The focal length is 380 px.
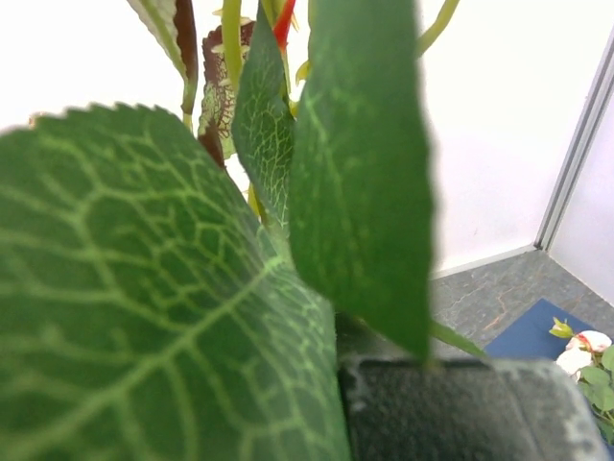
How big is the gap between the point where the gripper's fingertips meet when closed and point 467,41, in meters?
0.647

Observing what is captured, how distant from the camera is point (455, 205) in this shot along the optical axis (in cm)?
83.2

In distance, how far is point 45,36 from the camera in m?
0.463

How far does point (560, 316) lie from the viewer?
0.789 meters

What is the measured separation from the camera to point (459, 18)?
606mm

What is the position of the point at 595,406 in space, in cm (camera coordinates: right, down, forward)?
(45.8, 28.3, 60.3)

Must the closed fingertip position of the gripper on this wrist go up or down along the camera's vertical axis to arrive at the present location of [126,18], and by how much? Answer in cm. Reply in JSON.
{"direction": "up", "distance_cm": 29.4}

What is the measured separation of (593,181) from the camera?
826 mm

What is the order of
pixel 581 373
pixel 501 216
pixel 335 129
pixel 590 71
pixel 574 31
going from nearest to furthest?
1. pixel 335 129
2. pixel 581 373
3. pixel 574 31
4. pixel 590 71
5. pixel 501 216

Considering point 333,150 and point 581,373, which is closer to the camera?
point 333,150

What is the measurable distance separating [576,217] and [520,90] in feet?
1.221

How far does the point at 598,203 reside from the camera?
32.59 inches

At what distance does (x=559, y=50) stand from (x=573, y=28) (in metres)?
0.038

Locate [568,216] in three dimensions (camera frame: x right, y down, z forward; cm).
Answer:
(62.4, -3.7, 90.7)

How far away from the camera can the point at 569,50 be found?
698mm

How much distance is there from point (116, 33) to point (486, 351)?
815 millimetres

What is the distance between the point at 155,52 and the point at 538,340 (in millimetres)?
845

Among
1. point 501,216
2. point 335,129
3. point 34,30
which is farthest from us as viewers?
point 501,216

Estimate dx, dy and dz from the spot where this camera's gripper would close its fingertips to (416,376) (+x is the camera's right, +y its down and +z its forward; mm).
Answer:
(11, -5, -115)

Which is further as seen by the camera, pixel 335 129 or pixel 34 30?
pixel 34 30

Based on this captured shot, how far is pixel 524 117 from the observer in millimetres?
754

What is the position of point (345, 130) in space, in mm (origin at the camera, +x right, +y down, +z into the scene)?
(5, -16, 60)

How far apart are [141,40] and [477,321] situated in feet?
2.590

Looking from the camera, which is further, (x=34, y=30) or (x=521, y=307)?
(x=521, y=307)

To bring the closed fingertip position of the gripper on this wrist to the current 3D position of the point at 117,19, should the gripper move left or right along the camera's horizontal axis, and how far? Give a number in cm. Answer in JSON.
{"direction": "left", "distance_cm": 24.9}

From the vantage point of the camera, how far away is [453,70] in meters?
0.653

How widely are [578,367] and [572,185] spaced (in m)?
0.441
